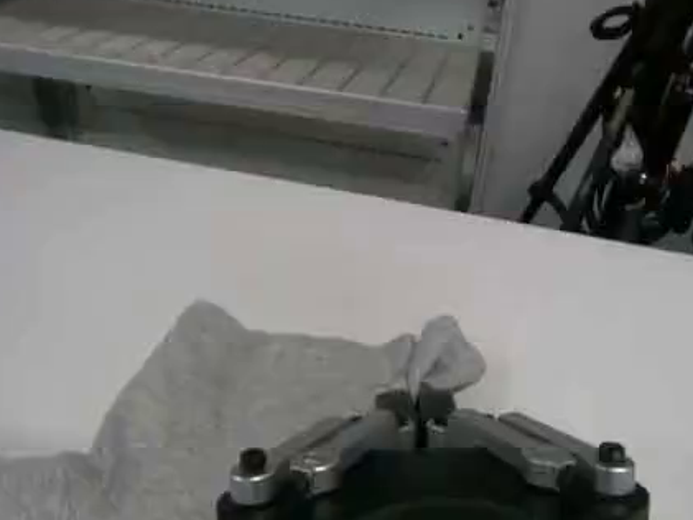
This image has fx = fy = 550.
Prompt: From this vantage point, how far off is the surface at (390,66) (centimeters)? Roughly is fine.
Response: Approx. 86 cm

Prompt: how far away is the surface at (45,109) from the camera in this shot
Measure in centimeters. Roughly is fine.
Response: Approx. 127 cm

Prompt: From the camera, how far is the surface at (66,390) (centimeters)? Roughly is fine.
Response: Approx. 23 cm

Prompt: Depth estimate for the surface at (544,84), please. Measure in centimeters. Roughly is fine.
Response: Approx. 102 cm

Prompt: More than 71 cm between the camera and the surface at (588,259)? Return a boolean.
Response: False

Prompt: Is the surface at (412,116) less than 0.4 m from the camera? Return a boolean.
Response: False

